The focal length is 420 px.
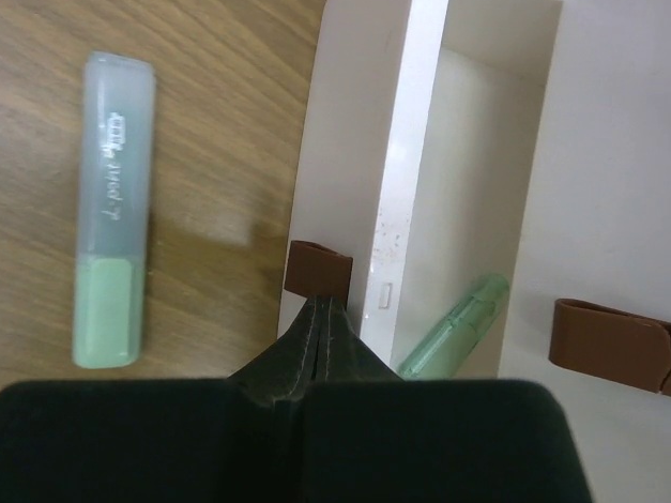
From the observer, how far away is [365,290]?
130 mm

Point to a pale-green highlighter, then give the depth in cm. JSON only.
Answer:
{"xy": [110, 265], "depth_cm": 15.6}

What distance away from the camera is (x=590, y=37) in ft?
0.48

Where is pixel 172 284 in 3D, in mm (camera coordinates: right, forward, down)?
(-71, 183, 14)

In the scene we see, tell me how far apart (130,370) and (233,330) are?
47 millimetres

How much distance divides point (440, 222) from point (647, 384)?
127mm

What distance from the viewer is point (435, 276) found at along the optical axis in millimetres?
231

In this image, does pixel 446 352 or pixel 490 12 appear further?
pixel 446 352

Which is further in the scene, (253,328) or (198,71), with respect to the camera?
(253,328)

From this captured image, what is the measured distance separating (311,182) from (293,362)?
0.344 ft

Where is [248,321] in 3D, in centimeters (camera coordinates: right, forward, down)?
(-4.1, 20.1, 3.4)

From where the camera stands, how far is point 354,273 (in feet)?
0.45

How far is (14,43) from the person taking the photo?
5.79 inches

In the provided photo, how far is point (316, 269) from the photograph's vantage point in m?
0.15

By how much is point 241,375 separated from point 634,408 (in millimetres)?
122

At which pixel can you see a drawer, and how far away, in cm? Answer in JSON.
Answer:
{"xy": [408, 153], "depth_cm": 13.1}

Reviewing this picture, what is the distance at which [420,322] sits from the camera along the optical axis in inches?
9.05

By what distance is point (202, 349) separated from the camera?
0.19 meters

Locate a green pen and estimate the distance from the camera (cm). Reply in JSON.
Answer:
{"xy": [453, 324], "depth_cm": 22.6}

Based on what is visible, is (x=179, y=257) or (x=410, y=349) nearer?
(x=179, y=257)
